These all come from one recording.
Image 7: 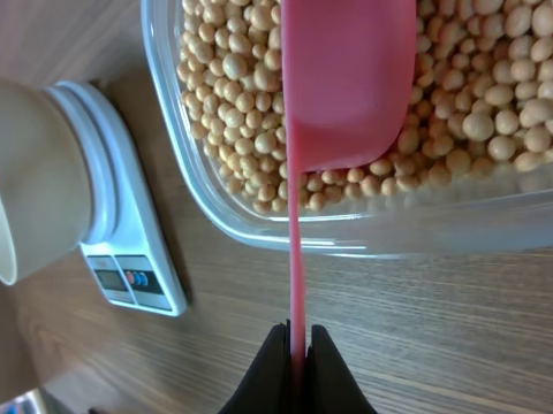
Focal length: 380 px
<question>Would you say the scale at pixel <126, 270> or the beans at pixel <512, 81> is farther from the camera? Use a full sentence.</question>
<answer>Depth comparison of the scale at pixel <126, 270> and the beans at pixel <512, 81>: the farther is the scale.</answer>
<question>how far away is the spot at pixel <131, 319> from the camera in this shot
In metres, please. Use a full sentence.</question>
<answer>Along the camera's viewing axis, the spot at pixel <131, 319> is 0.435 m out.</answer>
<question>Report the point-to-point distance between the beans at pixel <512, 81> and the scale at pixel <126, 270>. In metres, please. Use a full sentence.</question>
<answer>The distance of the beans at pixel <512, 81> from the scale at pixel <126, 270> is about 0.344 m.</answer>
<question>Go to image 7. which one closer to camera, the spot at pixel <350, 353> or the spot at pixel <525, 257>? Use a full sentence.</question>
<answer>Between the spot at pixel <525, 257> and the spot at pixel <350, 353>, the nearer to the camera turns out to be the spot at pixel <525, 257>.</answer>
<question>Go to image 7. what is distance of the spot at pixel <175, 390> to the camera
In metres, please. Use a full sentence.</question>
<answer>The spot at pixel <175, 390> has a depth from the camera of 0.408 m.</answer>
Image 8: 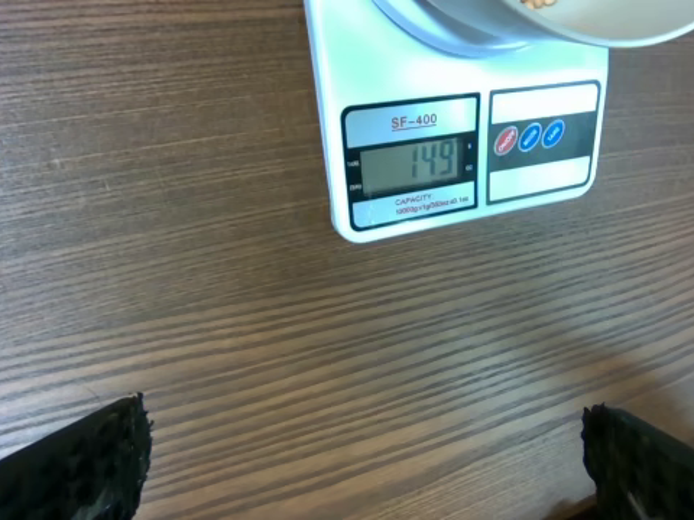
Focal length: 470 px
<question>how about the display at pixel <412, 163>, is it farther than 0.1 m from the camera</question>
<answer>yes</answer>
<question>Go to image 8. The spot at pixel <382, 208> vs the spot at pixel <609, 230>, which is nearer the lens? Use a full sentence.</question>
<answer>Of the spot at pixel <382, 208> and the spot at pixel <609, 230>, the lower depth value goes to the spot at pixel <382, 208>.</answer>
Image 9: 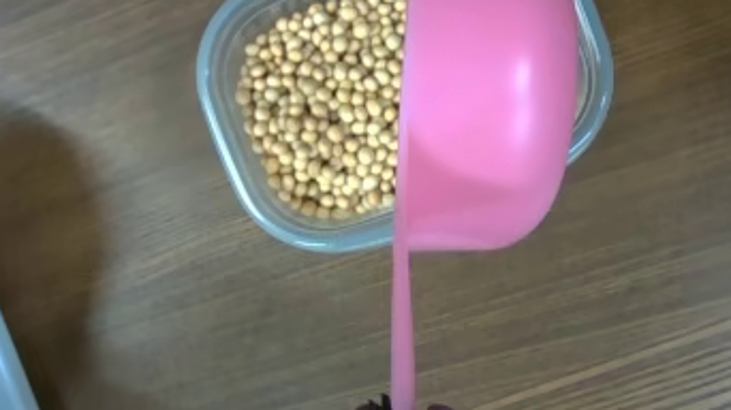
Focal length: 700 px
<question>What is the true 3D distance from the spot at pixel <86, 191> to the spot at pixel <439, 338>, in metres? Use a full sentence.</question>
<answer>A string stretched from the spot at pixel <86, 191> to the spot at pixel <439, 338> would measure 0.199 m.</answer>
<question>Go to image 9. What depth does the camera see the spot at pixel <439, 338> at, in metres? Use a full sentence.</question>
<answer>In camera coordinates, the spot at pixel <439, 338> has a depth of 0.350 m.</answer>
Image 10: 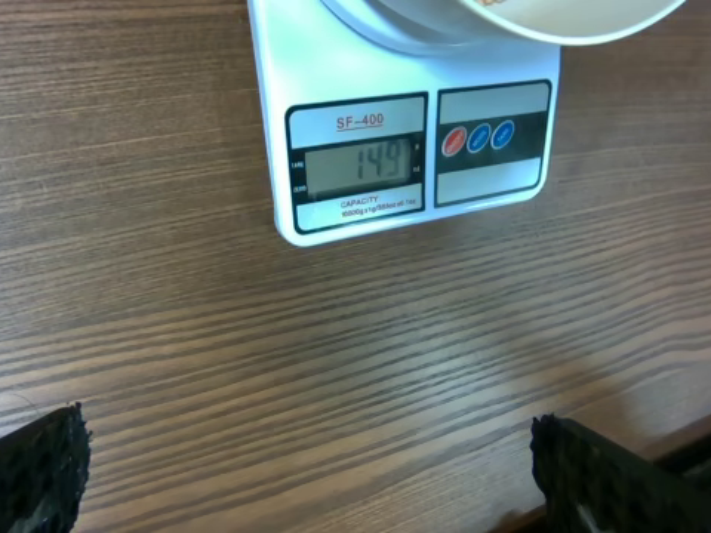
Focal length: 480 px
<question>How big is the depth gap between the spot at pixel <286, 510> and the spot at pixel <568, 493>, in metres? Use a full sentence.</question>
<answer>The spot at pixel <286, 510> is more remote from the camera than the spot at pixel <568, 493> by 0.176 m.</answer>
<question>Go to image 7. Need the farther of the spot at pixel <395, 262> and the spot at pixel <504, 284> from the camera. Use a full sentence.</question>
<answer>Seen from the camera, of the spot at pixel <395, 262> and the spot at pixel <504, 284> the further one is the spot at pixel <395, 262>.</answer>
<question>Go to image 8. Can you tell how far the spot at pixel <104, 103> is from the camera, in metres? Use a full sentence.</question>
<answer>The estimated depth of the spot at pixel <104, 103> from the camera is 0.187 m.</answer>
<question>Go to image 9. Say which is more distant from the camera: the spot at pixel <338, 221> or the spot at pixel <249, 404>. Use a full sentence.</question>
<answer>Between the spot at pixel <249, 404> and the spot at pixel <338, 221>, the one that lies farther from the camera is the spot at pixel <249, 404>.</answer>
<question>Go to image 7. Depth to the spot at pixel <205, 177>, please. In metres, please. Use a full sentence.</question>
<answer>Measured from the camera, the spot at pixel <205, 177> is 0.148 m away.</answer>
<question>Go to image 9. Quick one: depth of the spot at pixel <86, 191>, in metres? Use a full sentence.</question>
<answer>The distance between the lens and the spot at pixel <86, 191> is 0.371 m.</answer>
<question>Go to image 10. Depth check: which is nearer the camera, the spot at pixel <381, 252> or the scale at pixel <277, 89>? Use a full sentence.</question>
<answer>Of the spot at pixel <381, 252> and the scale at pixel <277, 89>, the lower depth value goes to the scale at pixel <277, 89>.</answer>
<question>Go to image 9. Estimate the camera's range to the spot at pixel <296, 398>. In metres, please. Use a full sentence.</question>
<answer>The spot at pixel <296, 398> sits 0.362 m from the camera.</answer>
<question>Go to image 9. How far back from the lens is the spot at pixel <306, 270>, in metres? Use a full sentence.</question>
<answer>The spot at pixel <306, 270> sits 0.358 m from the camera.</answer>
